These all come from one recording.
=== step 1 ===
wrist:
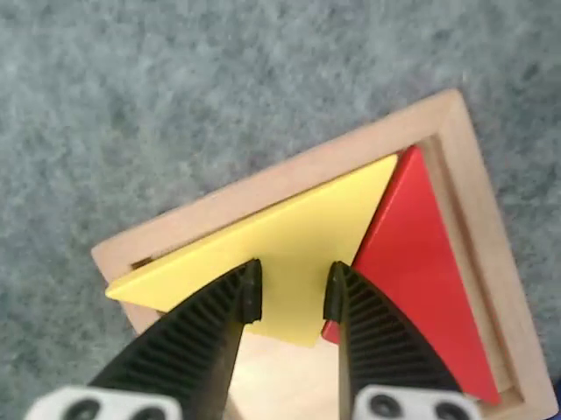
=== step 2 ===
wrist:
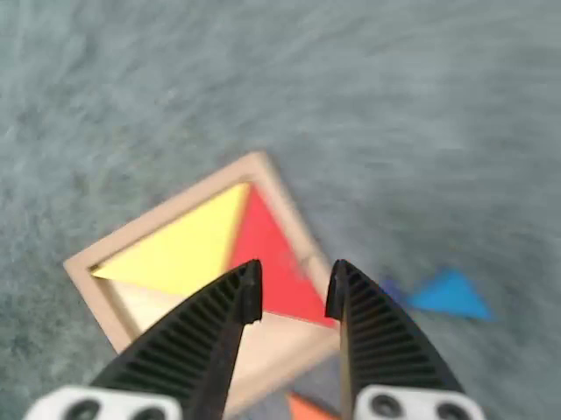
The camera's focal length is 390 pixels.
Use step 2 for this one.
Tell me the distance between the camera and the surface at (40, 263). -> It's roughly 22.8 centimetres from the lens.
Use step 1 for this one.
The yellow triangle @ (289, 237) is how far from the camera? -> Roughly 12.7 centimetres.
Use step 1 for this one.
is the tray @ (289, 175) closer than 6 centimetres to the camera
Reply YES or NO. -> NO.
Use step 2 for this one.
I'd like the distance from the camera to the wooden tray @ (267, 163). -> 23.1 centimetres.
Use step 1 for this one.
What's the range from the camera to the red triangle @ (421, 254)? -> About 12.8 centimetres.
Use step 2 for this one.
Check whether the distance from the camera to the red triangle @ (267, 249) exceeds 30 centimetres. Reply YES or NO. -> NO.
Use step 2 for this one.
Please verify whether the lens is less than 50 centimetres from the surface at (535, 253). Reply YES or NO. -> YES.
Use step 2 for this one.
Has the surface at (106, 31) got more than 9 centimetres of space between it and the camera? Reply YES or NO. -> YES.
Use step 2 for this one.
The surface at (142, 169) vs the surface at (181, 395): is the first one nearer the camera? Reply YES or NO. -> NO.
